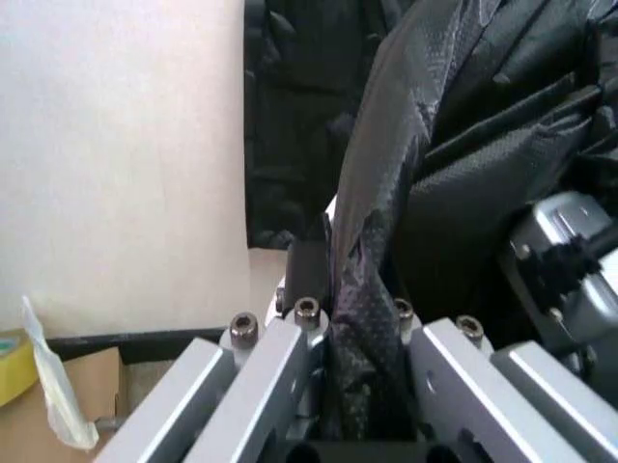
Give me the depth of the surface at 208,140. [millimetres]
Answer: 410
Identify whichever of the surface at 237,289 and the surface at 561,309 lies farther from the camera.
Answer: surface at 237,289
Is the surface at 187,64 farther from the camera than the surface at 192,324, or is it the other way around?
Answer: surface at 192,324
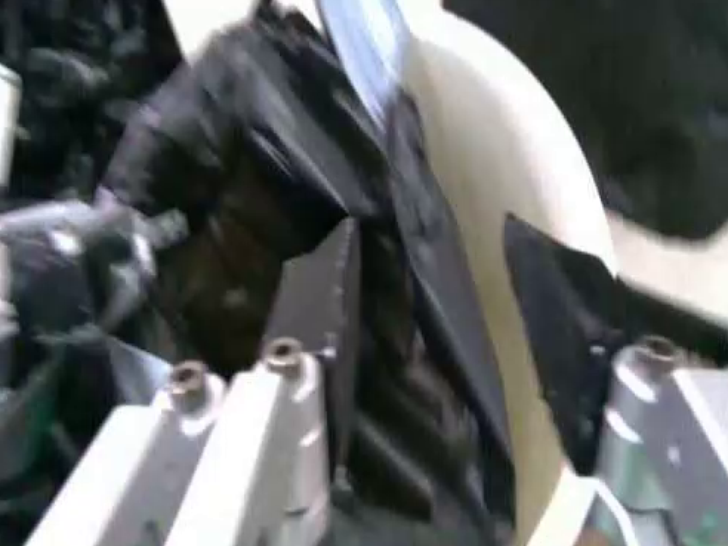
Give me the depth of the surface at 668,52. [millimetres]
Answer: 320
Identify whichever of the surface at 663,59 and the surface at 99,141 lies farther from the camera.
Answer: surface at 99,141
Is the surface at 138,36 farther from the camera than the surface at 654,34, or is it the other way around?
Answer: surface at 138,36
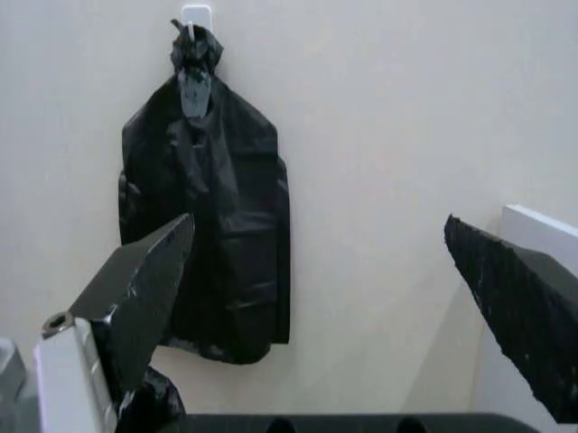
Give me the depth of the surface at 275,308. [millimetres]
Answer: 526
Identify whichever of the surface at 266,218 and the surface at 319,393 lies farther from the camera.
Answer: surface at 319,393
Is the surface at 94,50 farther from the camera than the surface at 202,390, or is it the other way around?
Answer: surface at 202,390
